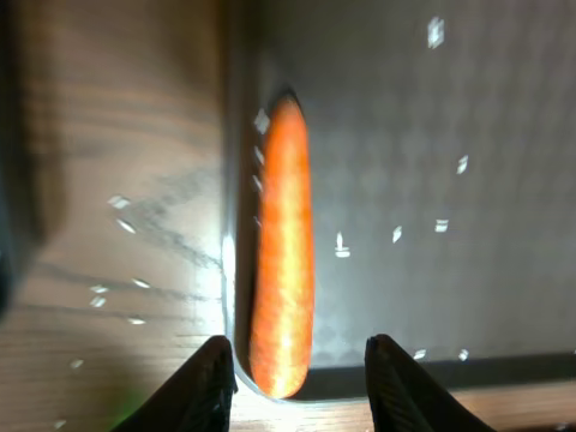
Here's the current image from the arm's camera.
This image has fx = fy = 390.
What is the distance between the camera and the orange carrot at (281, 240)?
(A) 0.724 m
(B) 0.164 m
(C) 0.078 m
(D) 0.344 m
(B) 0.164 m
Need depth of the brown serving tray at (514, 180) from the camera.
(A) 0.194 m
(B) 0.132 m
(A) 0.194 m
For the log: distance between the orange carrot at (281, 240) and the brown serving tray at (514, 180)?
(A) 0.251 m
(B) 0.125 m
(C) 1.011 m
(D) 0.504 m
(B) 0.125 m
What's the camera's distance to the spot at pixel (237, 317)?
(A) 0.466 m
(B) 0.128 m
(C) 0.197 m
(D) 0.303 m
(C) 0.197 m
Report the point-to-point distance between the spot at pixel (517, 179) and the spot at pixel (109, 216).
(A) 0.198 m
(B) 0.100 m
(A) 0.198 m
